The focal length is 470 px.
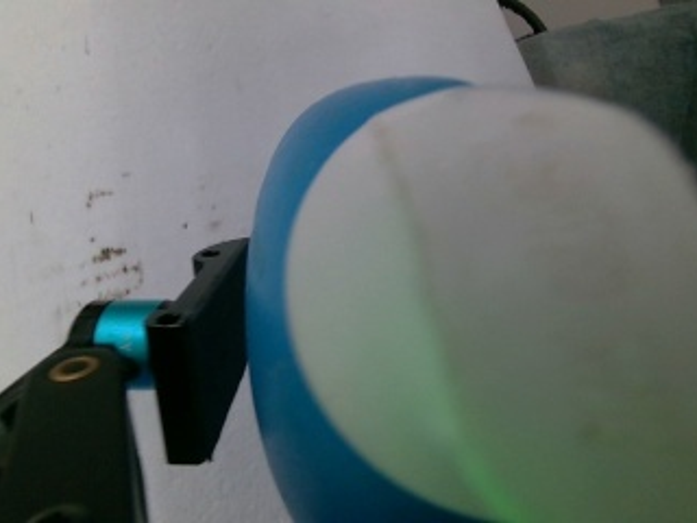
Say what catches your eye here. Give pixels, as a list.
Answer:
- bottle [499,317]

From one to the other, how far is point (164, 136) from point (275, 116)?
2.36 inches

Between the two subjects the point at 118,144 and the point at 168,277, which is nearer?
the point at 168,277

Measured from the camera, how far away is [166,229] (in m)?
0.237

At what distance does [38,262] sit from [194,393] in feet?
0.661

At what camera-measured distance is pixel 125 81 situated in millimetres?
262

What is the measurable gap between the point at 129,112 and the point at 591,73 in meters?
0.295

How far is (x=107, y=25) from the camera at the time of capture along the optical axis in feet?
0.896

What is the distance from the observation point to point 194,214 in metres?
0.239

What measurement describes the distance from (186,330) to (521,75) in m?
0.245

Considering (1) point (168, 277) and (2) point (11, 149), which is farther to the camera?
(2) point (11, 149)

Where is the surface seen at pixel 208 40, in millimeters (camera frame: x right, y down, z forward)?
(-80, -126, 269)

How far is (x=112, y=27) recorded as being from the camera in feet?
0.895

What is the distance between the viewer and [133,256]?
23.4 centimetres

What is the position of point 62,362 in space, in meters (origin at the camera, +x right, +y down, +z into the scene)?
(-0.044, 0.016, 0.073)

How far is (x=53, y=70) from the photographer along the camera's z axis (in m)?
0.266

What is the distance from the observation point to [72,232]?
238 mm

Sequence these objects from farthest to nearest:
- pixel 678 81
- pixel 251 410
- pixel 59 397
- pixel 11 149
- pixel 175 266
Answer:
pixel 678 81, pixel 11 149, pixel 175 266, pixel 251 410, pixel 59 397
